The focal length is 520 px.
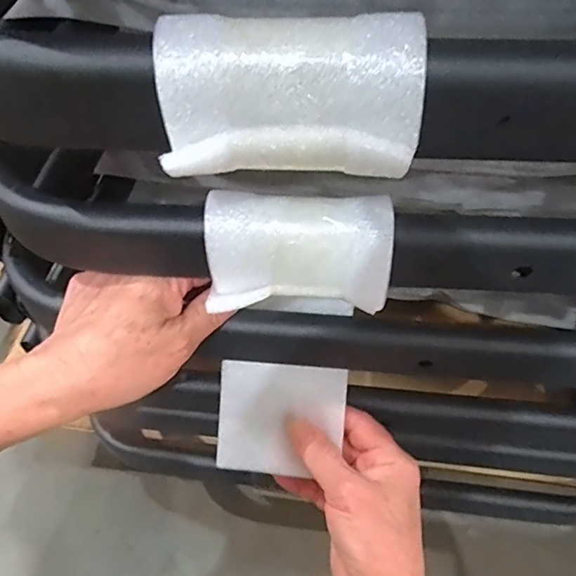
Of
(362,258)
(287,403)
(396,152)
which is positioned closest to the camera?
(396,152)

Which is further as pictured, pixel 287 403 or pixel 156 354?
pixel 287 403

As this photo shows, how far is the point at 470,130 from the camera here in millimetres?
169

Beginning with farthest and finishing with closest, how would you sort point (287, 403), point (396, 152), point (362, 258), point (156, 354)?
point (287, 403) > point (156, 354) > point (362, 258) > point (396, 152)

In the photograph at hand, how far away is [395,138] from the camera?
6.33 inches

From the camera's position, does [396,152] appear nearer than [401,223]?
Yes

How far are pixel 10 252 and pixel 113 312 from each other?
121 millimetres

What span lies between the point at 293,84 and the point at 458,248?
0.109m

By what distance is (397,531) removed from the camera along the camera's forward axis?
0.929ft

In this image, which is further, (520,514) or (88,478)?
(88,478)

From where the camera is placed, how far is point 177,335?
0.257 meters

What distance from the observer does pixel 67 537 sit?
0.605m

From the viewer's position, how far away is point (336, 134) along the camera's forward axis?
0.533 feet

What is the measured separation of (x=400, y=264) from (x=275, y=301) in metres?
0.107

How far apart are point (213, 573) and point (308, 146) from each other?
21.90 inches

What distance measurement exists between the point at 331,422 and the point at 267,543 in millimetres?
335

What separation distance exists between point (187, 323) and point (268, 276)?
0.056 meters

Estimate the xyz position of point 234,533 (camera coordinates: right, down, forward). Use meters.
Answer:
(-0.062, 0.281, 0.600)

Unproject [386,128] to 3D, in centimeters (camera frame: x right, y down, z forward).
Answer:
(3.0, -4.9, 16.0)

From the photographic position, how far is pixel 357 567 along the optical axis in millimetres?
280

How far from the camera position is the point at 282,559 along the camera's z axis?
1.897 feet

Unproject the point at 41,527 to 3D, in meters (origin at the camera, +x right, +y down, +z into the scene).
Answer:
(-0.289, 0.280, 0.612)

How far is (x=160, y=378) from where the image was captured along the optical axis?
261mm
